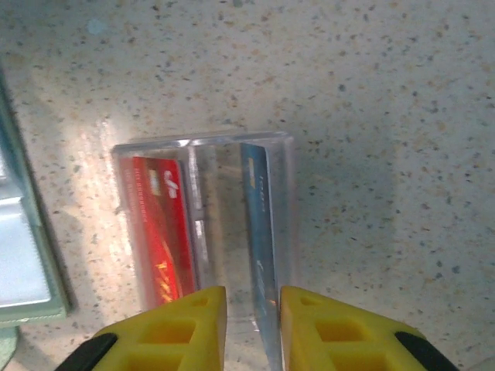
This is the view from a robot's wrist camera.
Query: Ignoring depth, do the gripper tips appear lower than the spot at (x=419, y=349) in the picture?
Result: no
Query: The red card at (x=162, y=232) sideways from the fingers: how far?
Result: 0.04 m to the left
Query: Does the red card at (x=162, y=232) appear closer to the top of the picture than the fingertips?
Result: yes
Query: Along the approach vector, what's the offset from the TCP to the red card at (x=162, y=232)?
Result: about 0.04 m
